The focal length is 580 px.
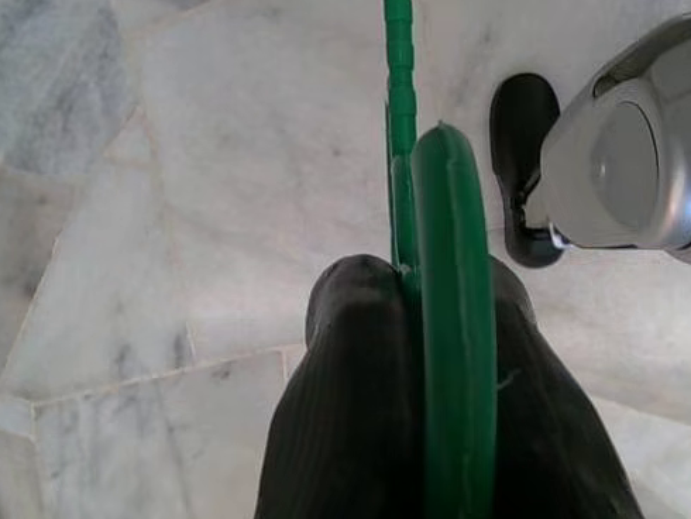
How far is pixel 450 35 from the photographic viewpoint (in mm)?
571

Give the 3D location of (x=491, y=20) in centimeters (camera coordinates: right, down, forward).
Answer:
(14.8, -24.3, 56.3)

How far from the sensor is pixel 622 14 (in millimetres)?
546

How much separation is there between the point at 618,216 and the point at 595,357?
403 millimetres

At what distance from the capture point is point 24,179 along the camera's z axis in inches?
26.42

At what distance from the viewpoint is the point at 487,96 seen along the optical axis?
1.894 ft

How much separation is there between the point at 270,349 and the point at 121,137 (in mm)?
293

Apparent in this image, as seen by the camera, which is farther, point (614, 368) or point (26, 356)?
point (26, 356)

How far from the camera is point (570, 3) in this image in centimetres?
55.0

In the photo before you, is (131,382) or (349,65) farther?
(131,382)

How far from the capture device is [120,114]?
64.2 centimetres

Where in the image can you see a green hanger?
(451, 370)

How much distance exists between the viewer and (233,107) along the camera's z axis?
0.623 metres

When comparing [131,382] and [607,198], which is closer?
[607,198]

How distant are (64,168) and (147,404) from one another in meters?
0.296

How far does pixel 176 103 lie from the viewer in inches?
24.85

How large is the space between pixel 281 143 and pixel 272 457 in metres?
0.580

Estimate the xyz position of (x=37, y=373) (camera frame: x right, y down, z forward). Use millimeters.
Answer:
(-377, 139, 716)
